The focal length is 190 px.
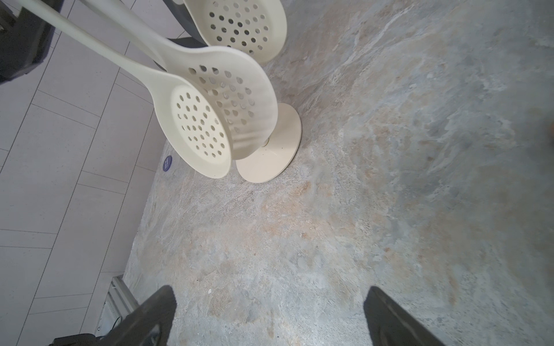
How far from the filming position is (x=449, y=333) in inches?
6.14

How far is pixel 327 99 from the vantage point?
0.955 feet

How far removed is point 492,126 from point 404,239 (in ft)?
0.390

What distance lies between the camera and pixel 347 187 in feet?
0.784

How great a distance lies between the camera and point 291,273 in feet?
0.843

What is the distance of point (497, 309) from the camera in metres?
0.145

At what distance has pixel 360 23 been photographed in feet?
0.944

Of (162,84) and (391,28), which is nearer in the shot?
(162,84)

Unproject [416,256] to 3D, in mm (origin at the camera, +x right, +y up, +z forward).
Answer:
(139, -64, 181)

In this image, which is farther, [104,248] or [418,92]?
[104,248]

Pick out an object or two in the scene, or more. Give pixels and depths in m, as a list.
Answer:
- counter (374, 215): 0.212 m
- rack (271, 167): 0.326 m

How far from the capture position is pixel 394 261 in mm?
190

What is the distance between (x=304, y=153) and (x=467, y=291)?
21.1cm

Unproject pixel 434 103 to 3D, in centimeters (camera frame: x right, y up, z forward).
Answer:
(17.4, 7.8, 20.4)

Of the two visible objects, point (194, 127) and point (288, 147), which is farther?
point (288, 147)

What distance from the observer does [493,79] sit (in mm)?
179

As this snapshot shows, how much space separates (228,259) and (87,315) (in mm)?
624

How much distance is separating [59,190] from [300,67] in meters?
0.714
